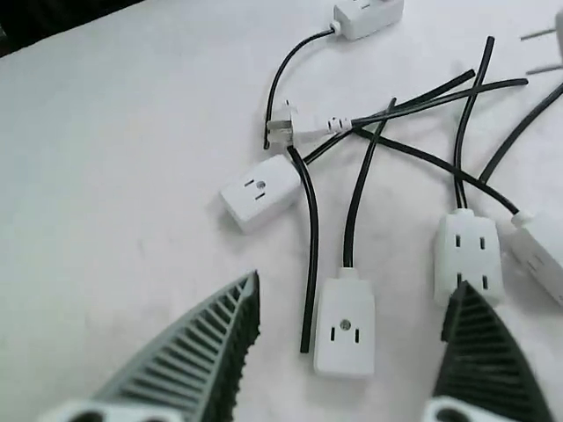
<question>What's the straight distance from the loose socket at column 343, row 328 over to the spot at pixel column 256, row 68? No need to be exact.</question>
<answer>It's about 21 cm.</answer>
<question>Determine whether the loose socket at column 343, row 328 is positioned farther from the camera than the spot at pixel column 425, row 97. (Y/N)</question>
<answer>N</answer>
<question>what depth is the spot at pixel column 256, row 68 at
No need to be exact.</question>
<answer>I'd say 32 cm.</answer>
<question>what is distance of the spot at pixel column 346, row 311 to the camera
No need to be exact.</question>
<answer>Roughly 20 cm from the viewpoint.</answer>
<question>Less than 10 cm between the lens and the spot at pixel column 552, row 17? (Y/N)</question>
<answer>N</answer>
<question>53 cm: is the spot at pixel column 246, row 226 farther than that from the camera? (Y/N)</question>
<answer>N</answer>
<question>what is distance of the spot at pixel column 153, row 301 to the camera
No need to be exact.</question>
<answer>I'd say 24 cm.</answer>
